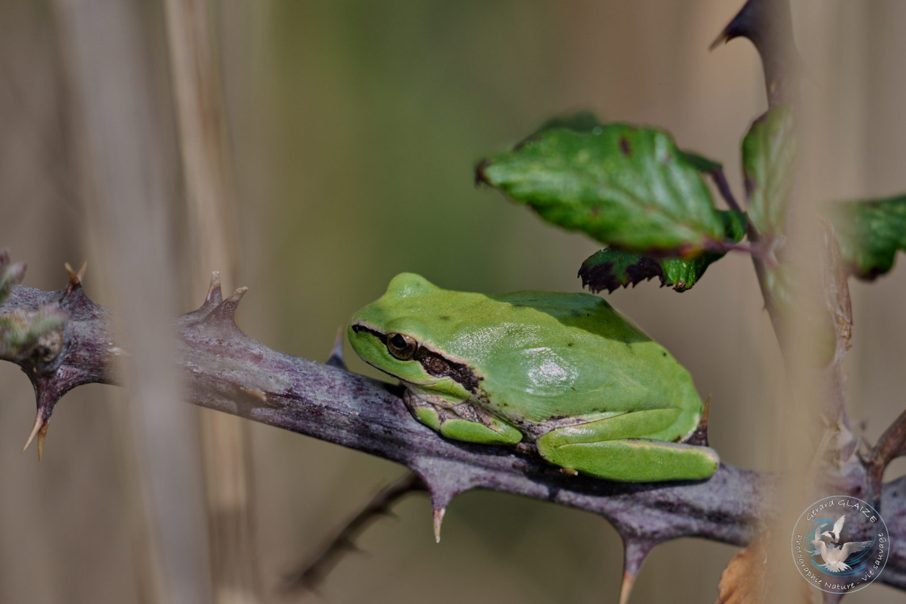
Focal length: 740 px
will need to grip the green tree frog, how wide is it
1.7 cm

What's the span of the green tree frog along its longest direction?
4.2 cm

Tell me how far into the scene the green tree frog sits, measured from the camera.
8.0 cm

